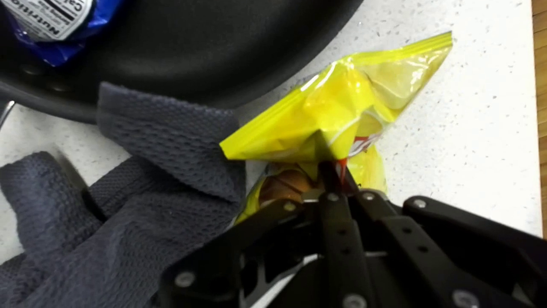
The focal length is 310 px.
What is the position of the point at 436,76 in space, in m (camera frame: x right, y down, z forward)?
(0.119, -0.055, 0.233)

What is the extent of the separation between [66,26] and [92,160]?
0.350 ft

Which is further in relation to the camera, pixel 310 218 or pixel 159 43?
pixel 159 43

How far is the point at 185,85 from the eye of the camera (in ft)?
0.681

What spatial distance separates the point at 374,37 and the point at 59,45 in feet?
0.659

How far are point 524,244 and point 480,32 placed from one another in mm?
185

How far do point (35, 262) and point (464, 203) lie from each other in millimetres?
324

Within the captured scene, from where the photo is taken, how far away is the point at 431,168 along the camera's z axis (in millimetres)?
260

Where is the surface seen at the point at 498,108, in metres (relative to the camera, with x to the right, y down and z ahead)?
(0.173, -0.032, 0.244)

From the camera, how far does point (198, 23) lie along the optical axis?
0.202 meters

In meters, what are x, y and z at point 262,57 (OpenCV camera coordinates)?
(-0.009, -0.059, 0.197)

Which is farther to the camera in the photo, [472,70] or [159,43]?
[472,70]

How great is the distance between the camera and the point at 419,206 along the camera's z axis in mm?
117

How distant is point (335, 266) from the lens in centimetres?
8.0

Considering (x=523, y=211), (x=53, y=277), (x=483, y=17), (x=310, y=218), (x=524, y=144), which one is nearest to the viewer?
(x=310, y=218)

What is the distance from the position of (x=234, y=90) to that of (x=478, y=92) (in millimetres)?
189

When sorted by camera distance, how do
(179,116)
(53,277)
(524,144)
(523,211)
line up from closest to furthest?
(179,116)
(53,277)
(524,144)
(523,211)

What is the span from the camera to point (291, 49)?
0.575ft

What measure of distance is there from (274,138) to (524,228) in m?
0.282

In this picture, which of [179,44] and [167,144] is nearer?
[167,144]

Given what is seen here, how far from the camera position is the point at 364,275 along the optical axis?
7.6 cm

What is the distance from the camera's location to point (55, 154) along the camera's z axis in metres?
0.236

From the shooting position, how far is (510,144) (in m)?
0.256
